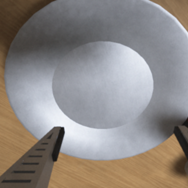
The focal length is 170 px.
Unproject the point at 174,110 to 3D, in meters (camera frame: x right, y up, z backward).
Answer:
(0.111, -0.023, -0.228)

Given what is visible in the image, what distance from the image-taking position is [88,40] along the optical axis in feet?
0.641

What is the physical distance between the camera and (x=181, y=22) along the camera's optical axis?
0.607ft

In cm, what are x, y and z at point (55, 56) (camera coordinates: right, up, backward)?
(-4.6, 4.5, -20.5)

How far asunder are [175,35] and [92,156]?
211 millimetres

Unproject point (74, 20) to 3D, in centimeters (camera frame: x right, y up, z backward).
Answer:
(-2.0, 7.6, -17.5)

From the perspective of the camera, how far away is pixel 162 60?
0.652ft

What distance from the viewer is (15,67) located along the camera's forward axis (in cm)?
20.0

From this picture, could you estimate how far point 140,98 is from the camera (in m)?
0.235

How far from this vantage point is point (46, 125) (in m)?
0.253

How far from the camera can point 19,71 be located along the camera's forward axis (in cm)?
20.5

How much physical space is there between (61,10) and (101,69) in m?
0.081

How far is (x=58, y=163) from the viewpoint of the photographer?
1.058 feet

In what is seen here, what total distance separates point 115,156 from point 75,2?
22.5 centimetres

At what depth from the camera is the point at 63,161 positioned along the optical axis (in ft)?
1.047
